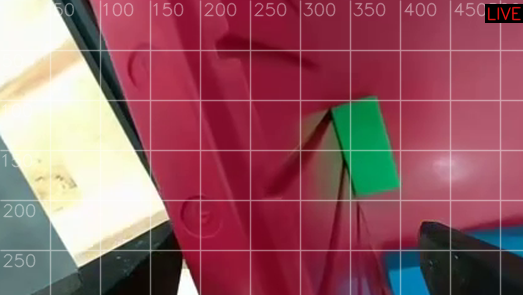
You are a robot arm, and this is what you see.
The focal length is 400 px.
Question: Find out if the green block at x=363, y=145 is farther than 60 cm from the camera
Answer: nope

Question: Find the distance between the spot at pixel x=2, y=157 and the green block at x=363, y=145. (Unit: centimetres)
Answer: 155.1 cm

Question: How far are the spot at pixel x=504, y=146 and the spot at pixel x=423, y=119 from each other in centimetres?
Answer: 5.4 cm

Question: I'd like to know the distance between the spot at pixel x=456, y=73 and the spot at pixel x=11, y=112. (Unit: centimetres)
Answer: 34.7 cm

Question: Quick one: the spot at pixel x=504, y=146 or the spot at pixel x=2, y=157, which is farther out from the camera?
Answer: the spot at pixel x=2, y=157

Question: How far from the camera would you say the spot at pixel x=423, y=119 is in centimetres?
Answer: 26.4 cm

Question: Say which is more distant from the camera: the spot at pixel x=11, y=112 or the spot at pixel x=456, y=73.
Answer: the spot at pixel x=11, y=112

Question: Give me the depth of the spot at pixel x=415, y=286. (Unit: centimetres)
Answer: 26.0 cm

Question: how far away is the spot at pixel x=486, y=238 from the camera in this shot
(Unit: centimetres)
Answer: 25.9 cm

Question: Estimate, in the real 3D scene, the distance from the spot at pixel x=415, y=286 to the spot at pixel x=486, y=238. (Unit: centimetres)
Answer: 5.6 cm

